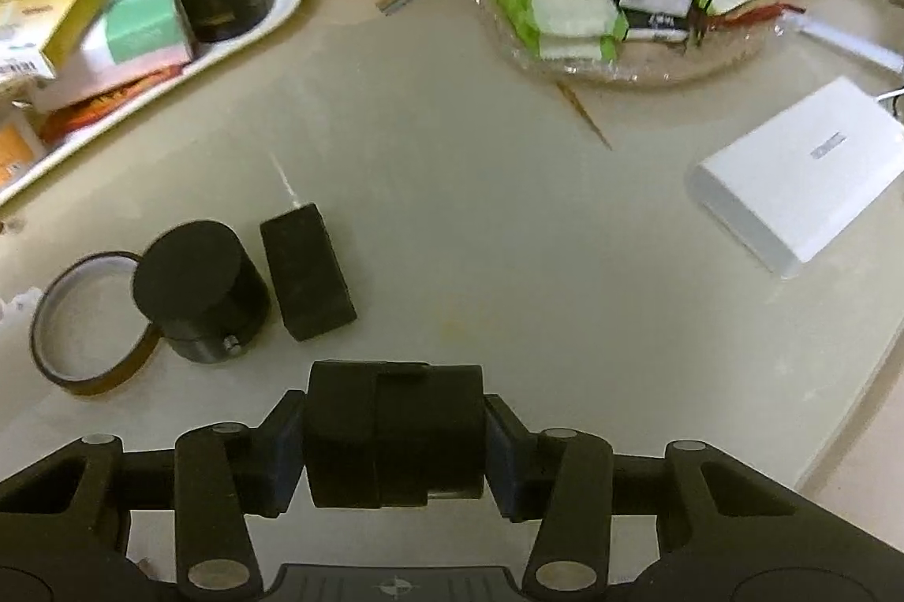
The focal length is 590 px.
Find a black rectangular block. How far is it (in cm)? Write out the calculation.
Position in the image: (308, 282)
Edges: (272, 284), (337, 262)
Size in pixels = sqrt((337 - 272)**2 + (284 - 262)**2) = 69 px
Physical size ~ 3.3 cm
Distance = focal length * physical size / size in pixels = 590 * 3.3 / 69 = 28.2 cm
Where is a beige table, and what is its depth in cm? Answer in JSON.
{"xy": [482, 231], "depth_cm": 29.6}
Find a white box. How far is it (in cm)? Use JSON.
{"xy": [805, 172], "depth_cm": 25.4}
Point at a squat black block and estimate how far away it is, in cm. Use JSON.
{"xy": [395, 432], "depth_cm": 11.4}
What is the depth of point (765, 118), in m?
0.309
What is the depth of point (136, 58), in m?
0.394
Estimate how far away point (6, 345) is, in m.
0.304
